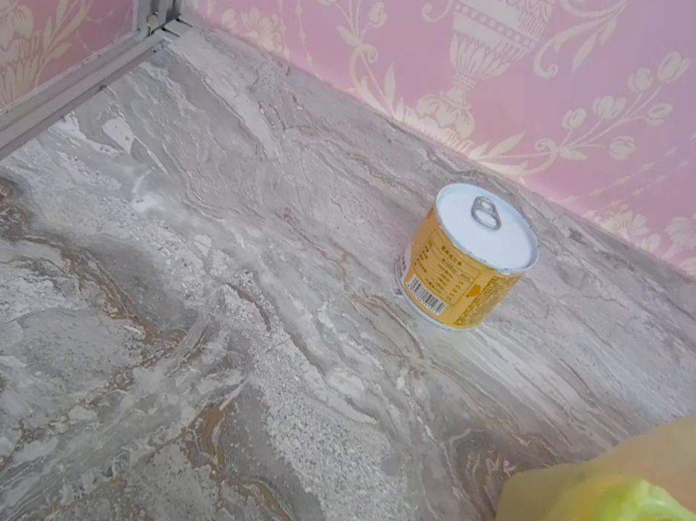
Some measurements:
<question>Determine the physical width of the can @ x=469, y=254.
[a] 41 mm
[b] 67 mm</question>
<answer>b</answer>
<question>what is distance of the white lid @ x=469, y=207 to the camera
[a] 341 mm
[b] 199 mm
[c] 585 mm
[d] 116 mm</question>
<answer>a</answer>
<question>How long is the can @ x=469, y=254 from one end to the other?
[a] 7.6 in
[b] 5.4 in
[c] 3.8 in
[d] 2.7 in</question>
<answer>c</answer>
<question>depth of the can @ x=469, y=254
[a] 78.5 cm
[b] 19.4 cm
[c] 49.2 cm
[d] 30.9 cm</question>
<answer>d</answer>
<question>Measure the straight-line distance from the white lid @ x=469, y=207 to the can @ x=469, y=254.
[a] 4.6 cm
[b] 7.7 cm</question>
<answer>a</answer>
